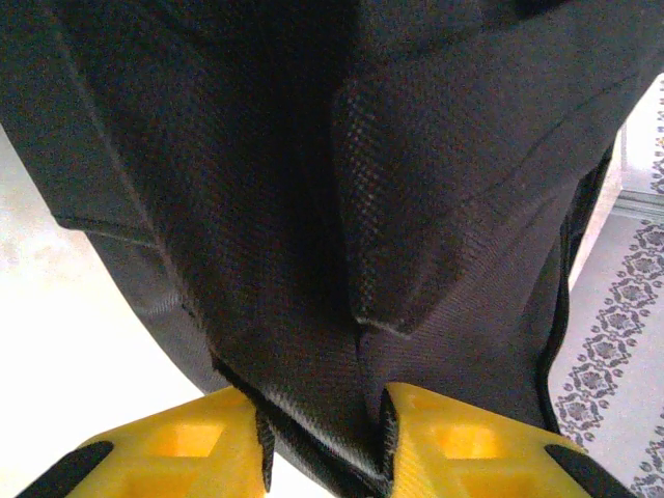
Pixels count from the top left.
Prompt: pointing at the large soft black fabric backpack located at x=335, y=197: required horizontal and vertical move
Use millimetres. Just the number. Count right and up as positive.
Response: [1, 49]

